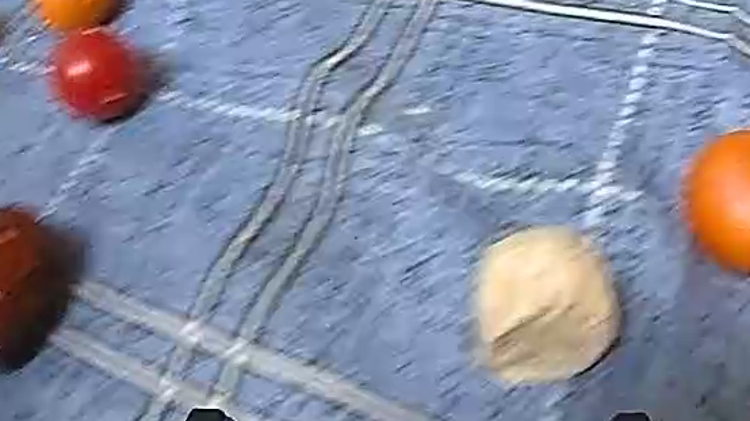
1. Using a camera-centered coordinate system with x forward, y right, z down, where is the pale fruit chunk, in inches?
(6.3, 1.0, 0.7)
